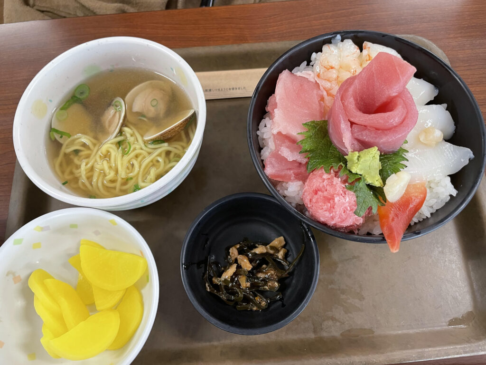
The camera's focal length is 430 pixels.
Before the grasp: does the shrimp at pixel 341,65 fit within a 6.4 cm grip aperture? Answer yes or no. Yes
Tell me the width of the small black bowl at pixel 232,231 in the real world. Tell me briefly. 10.2 cm
Could you tell me how long the yellow pickled radish at pixel 88,337 is in the real world? Tell me briefly. My estimate is 4.6 cm.
Could you estimate how far the shrimp at pixel 341,65 is from the camera? Tell me briefly. 31.6 cm.
Before I do anything, I need to know how wide the rose-shaped tuna slice at pixel 373,107 is. Tell me briefly. 5.4 cm wide.
Does the white bowl at pixel 73,76 have a width larger than 7 cm? Answer yes or no. Yes
